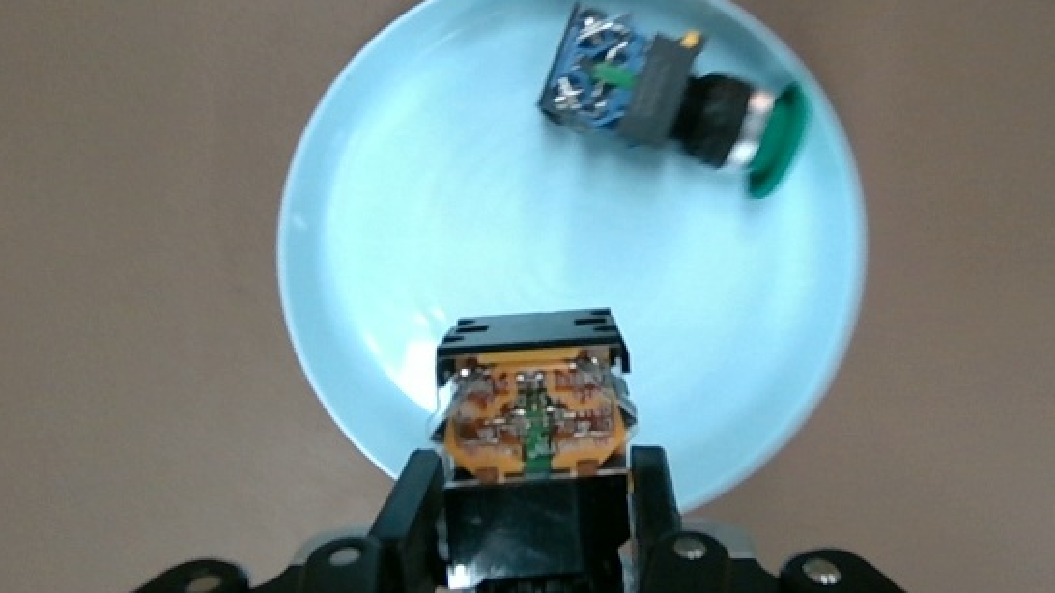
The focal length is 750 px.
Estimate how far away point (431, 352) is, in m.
0.253
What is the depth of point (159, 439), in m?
0.251
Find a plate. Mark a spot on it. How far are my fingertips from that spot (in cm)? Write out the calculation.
Where the fingertips would meet: at (538, 490), depth: about 16.4 cm
Plate: at (439, 203), depth: about 24.6 cm
Ahead = object depth - fingertip depth = 24.6 - 16.4 = 8.2 cm
Right of the fingertips: about -3.8 cm
Down from the fingertips: about -6.3 cm
Total distance = sqrt(ahead^2 + right^2 + down^2) = sqrt(8.2^2 + (-3.8)^2 + (-6.3)^2) = 11.0 cm
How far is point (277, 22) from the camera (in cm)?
23.6
